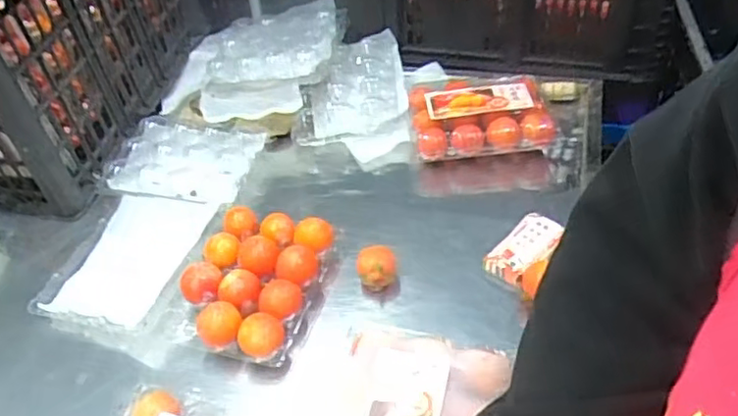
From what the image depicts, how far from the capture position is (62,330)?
0.70 m

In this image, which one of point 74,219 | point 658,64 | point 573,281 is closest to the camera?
point 573,281

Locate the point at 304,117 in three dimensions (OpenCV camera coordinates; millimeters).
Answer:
(-88, -124, 884)

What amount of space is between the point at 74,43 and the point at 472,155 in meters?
0.52

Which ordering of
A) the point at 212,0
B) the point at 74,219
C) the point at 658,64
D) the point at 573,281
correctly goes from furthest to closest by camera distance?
the point at 212,0 → the point at 658,64 → the point at 74,219 → the point at 573,281

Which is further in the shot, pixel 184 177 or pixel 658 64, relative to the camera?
pixel 658 64

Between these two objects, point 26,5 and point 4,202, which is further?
point 4,202

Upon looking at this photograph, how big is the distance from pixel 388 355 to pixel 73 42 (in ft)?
1.91

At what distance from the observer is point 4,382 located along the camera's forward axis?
2.135ft

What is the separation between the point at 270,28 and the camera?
932 millimetres

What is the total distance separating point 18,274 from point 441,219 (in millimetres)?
516

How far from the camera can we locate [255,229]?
0.76 meters

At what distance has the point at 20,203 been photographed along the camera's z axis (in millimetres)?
845

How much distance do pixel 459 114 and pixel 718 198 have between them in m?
0.58

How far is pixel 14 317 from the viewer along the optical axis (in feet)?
2.38

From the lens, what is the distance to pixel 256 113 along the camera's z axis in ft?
3.01

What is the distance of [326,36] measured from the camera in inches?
35.40

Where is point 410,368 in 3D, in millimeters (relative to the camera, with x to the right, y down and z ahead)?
(33, 127, 514)

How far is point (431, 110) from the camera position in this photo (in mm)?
860

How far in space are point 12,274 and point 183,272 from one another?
0.24 meters

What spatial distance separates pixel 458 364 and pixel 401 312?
191 mm

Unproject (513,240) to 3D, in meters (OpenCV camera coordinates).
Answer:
(0.167, 0.038, 0.748)

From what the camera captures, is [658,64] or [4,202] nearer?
[4,202]
